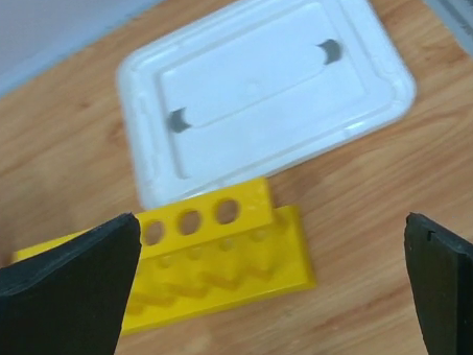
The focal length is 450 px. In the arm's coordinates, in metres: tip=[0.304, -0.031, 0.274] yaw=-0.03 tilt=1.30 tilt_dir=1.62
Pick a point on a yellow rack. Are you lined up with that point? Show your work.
Yellow rack: at (216, 267)
Spot straight below the gripper: (364, 312)
Offset right in the image ≈ -0.123 m
Offset up in the image ≈ 0.038 m
Image right, in the arm's axes = (cos(yaw), sin(yaw)) = (cos(-0.03), sin(-0.03)) = (1.000, -0.030)
Image up, in the arm's axes = (-sin(yaw), cos(yaw)) = (0.030, 1.000)
Move = offset right × image right + offset up × image up = -0.123 × (1.000, -0.030) + 0.038 × (0.030, 1.000) = (-0.122, 0.042) m
Target = tip + move = (0.304, -0.031) + (-0.122, 0.042) = (0.182, 0.011) m
Distance to move = √((-0.122)² + 0.042²) = 0.129 m
Lined up (within 0.02 m)? 0.129 ≥ 0.02, so no
